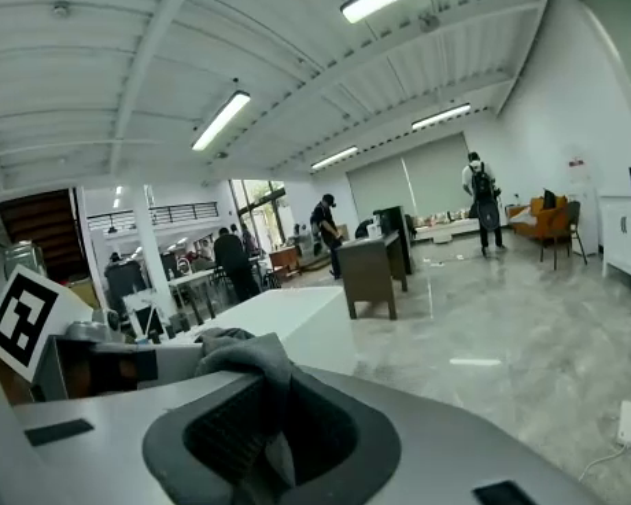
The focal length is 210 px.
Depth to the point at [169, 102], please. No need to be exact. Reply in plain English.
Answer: The point at [169, 102] appears at a camera distance of 177 centimeters.
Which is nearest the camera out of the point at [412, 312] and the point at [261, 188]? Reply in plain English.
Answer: The point at [412, 312] and the point at [261, 188] differ in depth, and the closer of them is the point at [412, 312].
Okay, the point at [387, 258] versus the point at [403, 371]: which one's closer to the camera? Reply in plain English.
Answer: Of the point at [387, 258] and the point at [403, 371], the shallower in depth is the point at [403, 371].
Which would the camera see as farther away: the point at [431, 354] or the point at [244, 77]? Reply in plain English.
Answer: Checking the point at [431, 354] against the point at [244, 77], the farther from the camera turns out to be the point at [244, 77].
